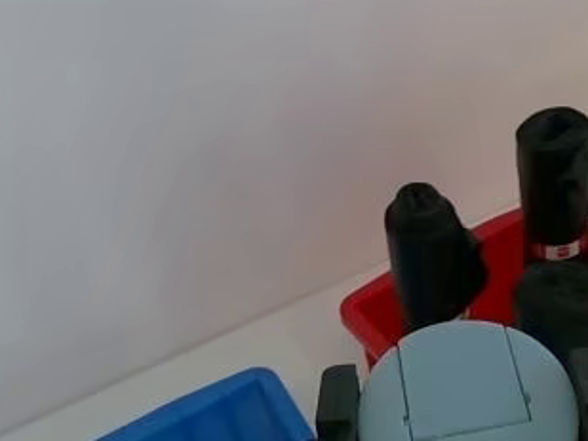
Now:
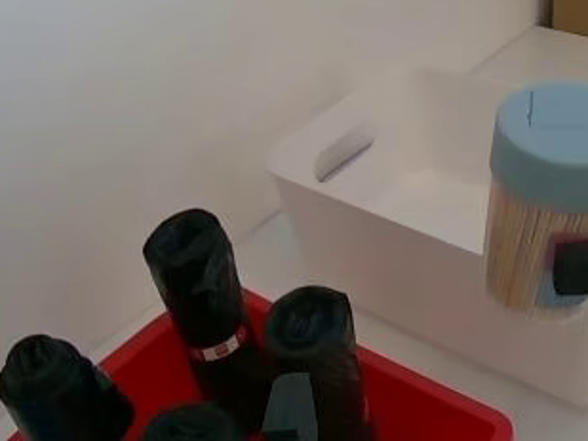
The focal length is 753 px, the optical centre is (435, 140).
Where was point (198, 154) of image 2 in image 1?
[544, 83]
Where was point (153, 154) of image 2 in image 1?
[506, 73]
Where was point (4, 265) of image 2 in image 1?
[370, 143]
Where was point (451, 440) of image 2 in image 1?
out of view
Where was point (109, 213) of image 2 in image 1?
[459, 120]
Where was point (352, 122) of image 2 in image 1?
out of view
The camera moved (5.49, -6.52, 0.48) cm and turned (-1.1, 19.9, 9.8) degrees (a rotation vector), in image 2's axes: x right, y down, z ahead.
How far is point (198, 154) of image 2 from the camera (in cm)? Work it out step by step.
Same point in image 1: (544, 83)
Lens distortion: small
Corrected for the turn = (544, 83) rotated by (1.1, -19.9, -9.8) degrees = (268, 72)
Disparity in y = 72 - 154 = -82 px
Pixels from centre = 72 - 140 = -68 px
Depth = (focal length × move down - pixels from centre × move ahead) / disparity = (753 × (-6.52) - (-68) × 0.48) / (-82) = (-4909.56 - (-32.64)) / (-82) = -4876.92 / (-82) = 59.5 cm
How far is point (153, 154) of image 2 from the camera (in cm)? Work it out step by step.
Same point in image 1: (506, 73)
Lens distortion: small
Corrected for the turn = (506, 73) rotated by (1.1, -19.9, -9.8) degrees = (227, 68)
Disparity in y = 68 - 154 = -86 px
Pixels from centre = 68 - 140 = -72 px
Depth = (focal length × move down - pixels from centre × move ahead) / disparity = (753 × (-6.52) - (-72) × 0.48) / (-86) = (-4909.56 - (-34.56)) / (-86) = -4875 / (-86) = 56.7 cm
